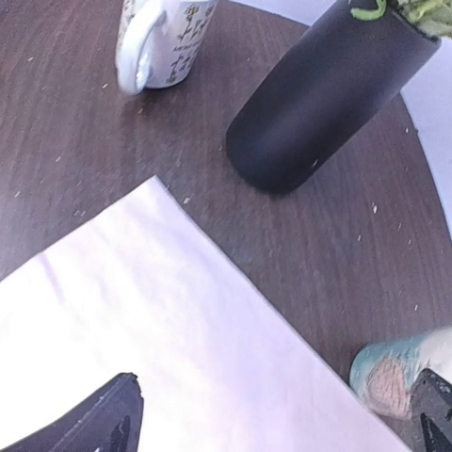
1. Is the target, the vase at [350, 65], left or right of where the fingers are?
Right
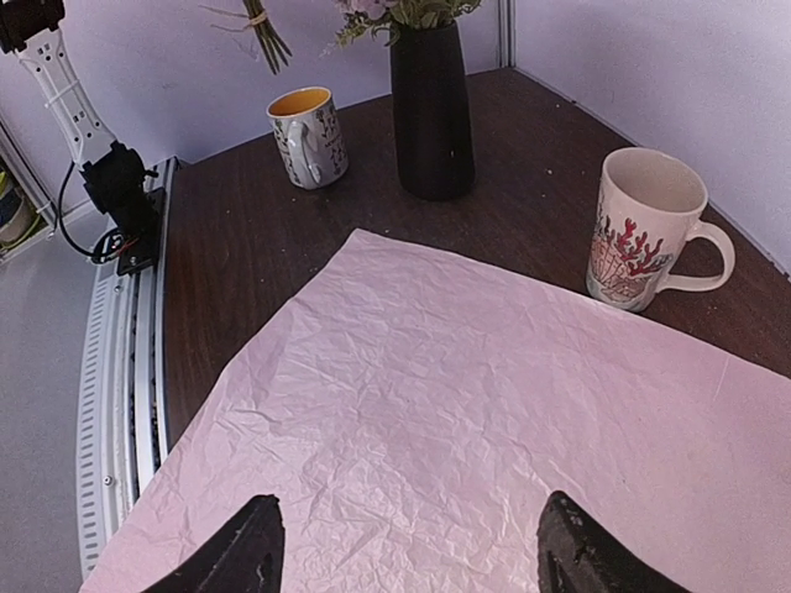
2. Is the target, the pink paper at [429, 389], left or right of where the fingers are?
Right
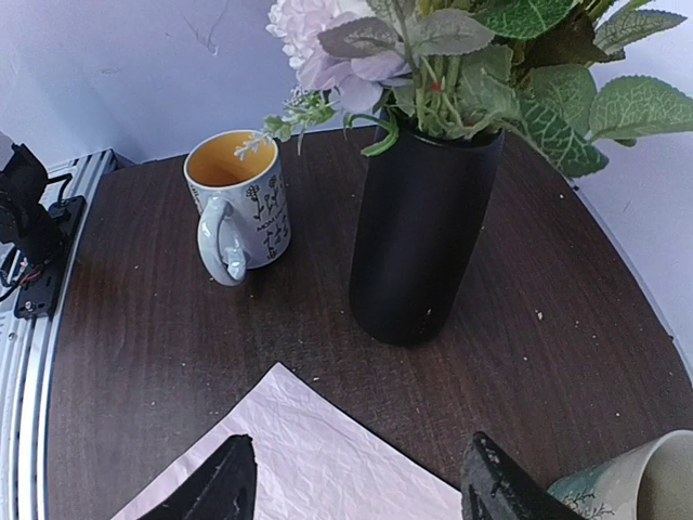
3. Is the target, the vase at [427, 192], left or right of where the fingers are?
Right
